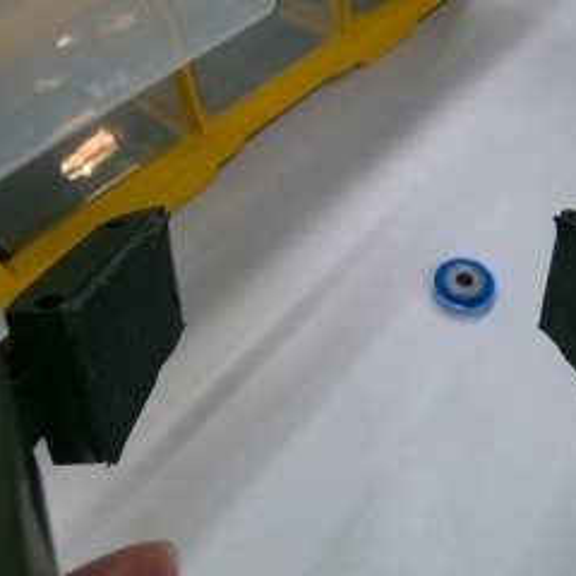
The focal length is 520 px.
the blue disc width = 2.7 centimeters
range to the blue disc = 24.7 centimeters
